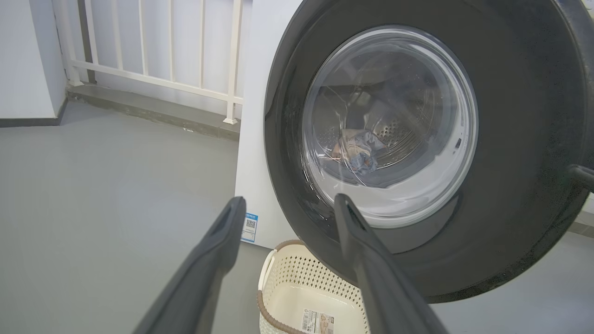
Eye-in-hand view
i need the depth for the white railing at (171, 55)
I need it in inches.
44.3in.

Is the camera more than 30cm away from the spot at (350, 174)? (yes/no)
Yes.

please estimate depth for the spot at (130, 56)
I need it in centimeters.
117.7cm.

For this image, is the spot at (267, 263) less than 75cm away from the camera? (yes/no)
Yes.

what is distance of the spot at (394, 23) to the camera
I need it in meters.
0.368m.

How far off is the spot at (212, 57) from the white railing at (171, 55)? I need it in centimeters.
20.1cm.

